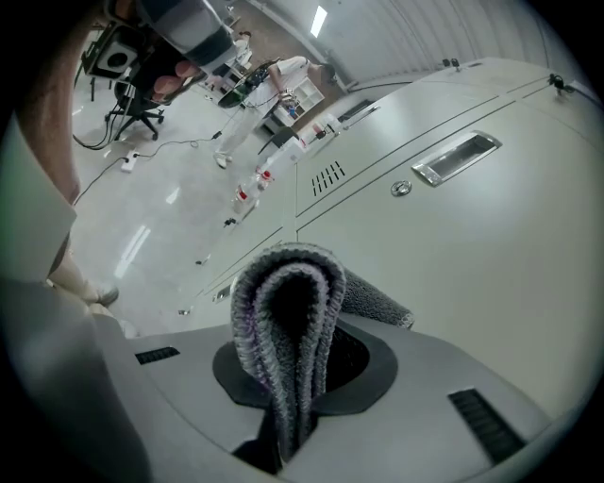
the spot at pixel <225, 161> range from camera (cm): 156.3
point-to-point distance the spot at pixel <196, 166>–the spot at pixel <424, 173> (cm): 188.9
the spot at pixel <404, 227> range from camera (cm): 10.6
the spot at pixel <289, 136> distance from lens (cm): 214.0
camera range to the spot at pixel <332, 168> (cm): 24.0
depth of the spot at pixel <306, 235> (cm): 19.1
